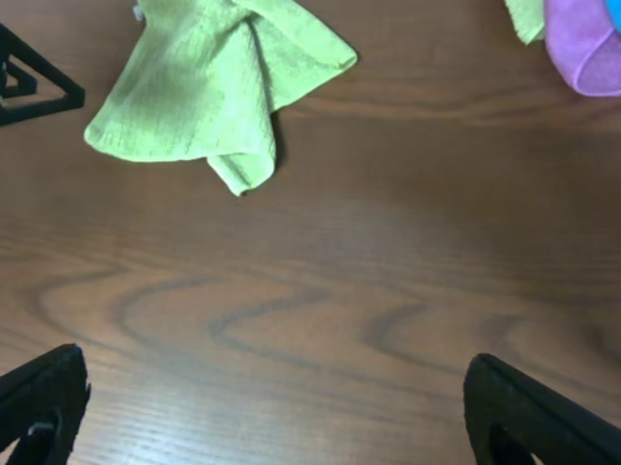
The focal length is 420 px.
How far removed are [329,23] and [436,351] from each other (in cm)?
36.1

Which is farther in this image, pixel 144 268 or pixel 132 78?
pixel 132 78

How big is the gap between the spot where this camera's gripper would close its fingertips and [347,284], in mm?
284

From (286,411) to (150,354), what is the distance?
131 millimetres

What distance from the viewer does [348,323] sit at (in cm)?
36.5

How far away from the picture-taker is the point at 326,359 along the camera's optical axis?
0.357 meters

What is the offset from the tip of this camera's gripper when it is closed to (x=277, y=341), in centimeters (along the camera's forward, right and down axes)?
(27.0, -2.0, 6.0)

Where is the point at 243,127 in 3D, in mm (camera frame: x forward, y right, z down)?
(411, -66, -104)

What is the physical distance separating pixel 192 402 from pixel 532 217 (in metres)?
0.336

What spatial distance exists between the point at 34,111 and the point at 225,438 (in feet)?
0.956

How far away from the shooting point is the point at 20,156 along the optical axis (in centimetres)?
44.6

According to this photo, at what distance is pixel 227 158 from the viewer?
418mm

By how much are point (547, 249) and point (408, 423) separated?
0.187 m

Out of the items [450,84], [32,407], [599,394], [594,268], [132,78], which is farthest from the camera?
[132,78]

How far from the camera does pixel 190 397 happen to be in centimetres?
35.4

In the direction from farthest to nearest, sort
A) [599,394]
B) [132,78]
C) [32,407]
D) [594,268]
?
1. [132,78]
2. [594,268]
3. [599,394]
4. [32,407]

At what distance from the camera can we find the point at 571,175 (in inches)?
15.49

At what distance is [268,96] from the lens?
1.455 ft

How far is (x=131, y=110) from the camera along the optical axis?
44.9 cm

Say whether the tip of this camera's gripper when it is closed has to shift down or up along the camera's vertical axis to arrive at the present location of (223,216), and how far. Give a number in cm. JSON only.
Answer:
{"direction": "up", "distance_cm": 5.0}

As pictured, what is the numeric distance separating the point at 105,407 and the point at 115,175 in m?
0.230

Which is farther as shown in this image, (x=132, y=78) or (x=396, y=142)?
(x=132, y=78)

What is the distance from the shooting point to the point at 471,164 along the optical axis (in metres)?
0.403

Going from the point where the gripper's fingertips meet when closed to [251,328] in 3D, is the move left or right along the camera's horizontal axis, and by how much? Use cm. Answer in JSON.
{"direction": "left", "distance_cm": 4.4}

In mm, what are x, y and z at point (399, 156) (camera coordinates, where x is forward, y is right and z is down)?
(411, 84, -73)

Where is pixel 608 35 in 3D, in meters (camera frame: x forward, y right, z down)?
(0.413, 0.276, -0.184)

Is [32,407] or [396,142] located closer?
[32,407]
